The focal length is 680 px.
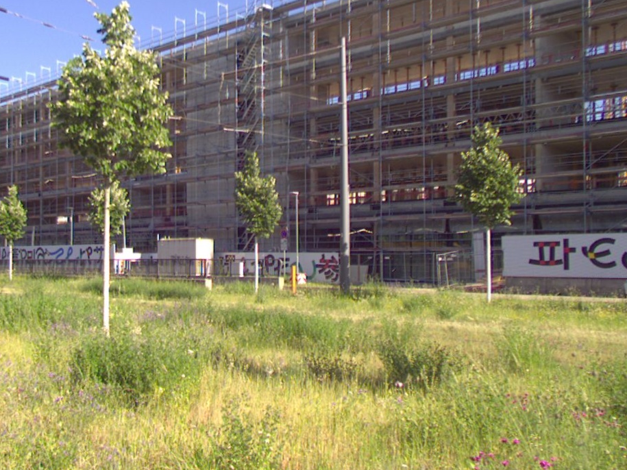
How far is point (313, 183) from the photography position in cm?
5172

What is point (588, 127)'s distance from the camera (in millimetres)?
41561

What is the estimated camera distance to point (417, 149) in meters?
47.5

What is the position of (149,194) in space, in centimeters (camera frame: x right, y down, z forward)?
(-1643, -398, 6679)

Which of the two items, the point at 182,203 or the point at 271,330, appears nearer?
the point at 271,330

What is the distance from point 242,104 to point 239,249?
12738 millimetres

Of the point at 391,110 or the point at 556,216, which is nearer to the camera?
the point at 556,216

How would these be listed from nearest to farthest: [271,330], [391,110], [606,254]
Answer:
[271,330] → [606,254] → [391,110]

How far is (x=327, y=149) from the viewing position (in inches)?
2278

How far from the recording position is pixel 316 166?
164 ft

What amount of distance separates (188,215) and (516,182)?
40532 mm

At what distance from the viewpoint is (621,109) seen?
40529mm

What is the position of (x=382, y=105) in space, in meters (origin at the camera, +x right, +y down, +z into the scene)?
(4.59, -8.78, 49.14)

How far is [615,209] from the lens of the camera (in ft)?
129

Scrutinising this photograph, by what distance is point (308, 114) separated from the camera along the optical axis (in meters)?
51.3

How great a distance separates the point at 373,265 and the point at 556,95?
15.4 m

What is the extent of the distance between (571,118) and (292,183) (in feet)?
67.9

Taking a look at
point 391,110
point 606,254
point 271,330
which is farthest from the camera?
point 391,110

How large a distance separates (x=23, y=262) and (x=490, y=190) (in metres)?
42.3

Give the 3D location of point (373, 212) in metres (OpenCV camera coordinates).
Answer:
(4.01, -1.49, 49.33)

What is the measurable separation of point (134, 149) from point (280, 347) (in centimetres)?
400

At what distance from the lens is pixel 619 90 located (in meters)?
46.7

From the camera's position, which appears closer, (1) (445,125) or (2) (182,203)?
(1) (445,125)
